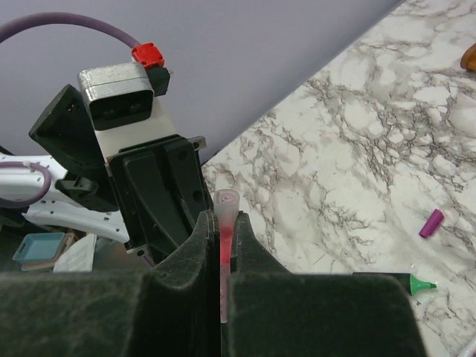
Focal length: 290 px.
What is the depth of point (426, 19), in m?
0.595
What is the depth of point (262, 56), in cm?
68.9
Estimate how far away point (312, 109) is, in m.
0.646
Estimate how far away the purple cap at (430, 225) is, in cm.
39.3
